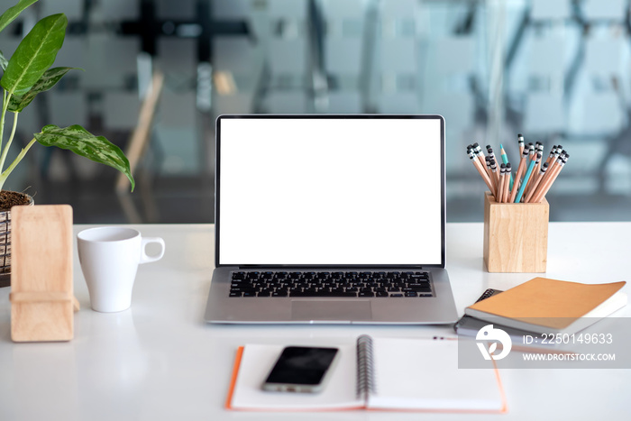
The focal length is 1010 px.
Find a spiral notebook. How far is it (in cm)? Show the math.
Pixel: (374, 379)
Edge pixels: (231, 381), (498, 381)
Apparent size = 498 - 231 = 267 px
Physical size ≈ 29.4 cm
Distance from the camera = focal length · physical size / apparent size = 1010 · 29.4 / 267 = 111.2 cm
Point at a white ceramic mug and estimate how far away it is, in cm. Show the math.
Pixel: (113, 264)
Edge pixels: (101, 311), (122, 227)
Apparent size = √((122 - 101)² + (311 - 227)²) = 87 px
Physical size ≈ 11.0 cm
Distance from the camera = focal length · physical size / apparent size = 1010 · 11.0 / 87 = 127.7 cm
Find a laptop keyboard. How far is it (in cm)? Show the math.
Pixel: (331, 285)
Edge pixels: (230, 285), (430, 285)
Apparent size = 430 - 230 = 200 px
Physical size ≈ 26.6 cm
Distance from the camera = focal length · physical size / apparent size = 1010 · 26.6 / 200 = 134.3 cm
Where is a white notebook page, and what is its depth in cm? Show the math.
Pixel: (429, 378)
Edge pixels: (375, 365), (501, 396)
Apparent size = √((501 - 375)² + (396 - 365)²) = 130 px
Physical size ≈ 14.3 cm
Distance from the camera = focal length · physical size / apparent size = 1010 · 14.3 / 130 = 111.1 cm
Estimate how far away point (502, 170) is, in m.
1.419
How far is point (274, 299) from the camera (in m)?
1.305
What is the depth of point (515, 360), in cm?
116.6
